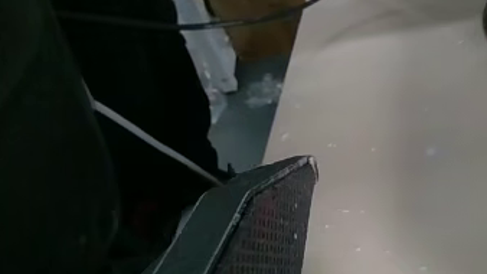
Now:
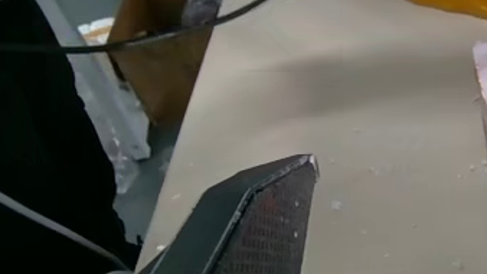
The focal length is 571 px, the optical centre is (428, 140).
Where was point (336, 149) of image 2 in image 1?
[431, 98]
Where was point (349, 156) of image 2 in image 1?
[444, 105]
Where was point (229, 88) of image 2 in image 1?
[330, 35]
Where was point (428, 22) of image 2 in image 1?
out of view
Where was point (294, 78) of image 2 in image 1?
[390, 27]
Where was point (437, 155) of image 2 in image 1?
out of view
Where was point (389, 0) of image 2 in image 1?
out of view
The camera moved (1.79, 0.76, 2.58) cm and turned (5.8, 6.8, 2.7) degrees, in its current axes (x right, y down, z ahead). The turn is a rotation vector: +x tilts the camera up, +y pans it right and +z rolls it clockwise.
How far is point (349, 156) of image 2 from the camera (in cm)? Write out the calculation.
Match in image 1: (444, 105)
Lens distortion: small
Corrected for the turn = (444, 105) rotated by (-5.8, -6.8, -2.7) degrees = (376, 164)
Shift in x = 376 − 349 = 27 px
Pixels from centre = 376 − 428 = -52 px
Depth = (focal length × move right − pixels from centre × move ahead) / shift = (571 × 1.79 − (-52) × 2.58) / 27 = (1022.09 − (-134.16)) / 27 = 1156.25 / 27 = 42.8 cm
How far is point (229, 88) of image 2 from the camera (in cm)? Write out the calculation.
Match in image 1: (330, 35)
Lens distortion: small
Corrected for the turn = (330, 35) rotated by (-5.8, -6.8, -2.7) degrees = (257, 98)
Shift in x = 257 − 229 = 28 px
Pixels from centre = 257 − 428 = -171 px
Depth = (focal length × move right − pixels from centre × move ahead) / shift = (571 × 1.79 − (-171) × 2.58) / 28 = (1022.09 − (-441.18)) / 28 = 1463.27 / 28 = 52.3 cm
